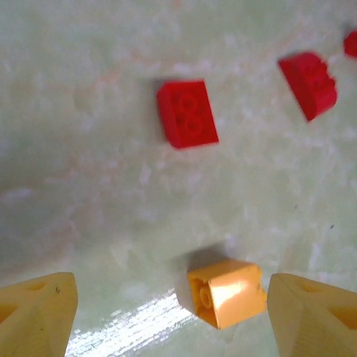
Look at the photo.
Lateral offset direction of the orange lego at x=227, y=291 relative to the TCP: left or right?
Right
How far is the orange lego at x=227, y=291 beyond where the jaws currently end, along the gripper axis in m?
0.059 meters
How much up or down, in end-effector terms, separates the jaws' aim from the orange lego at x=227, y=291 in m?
0.080 meters down
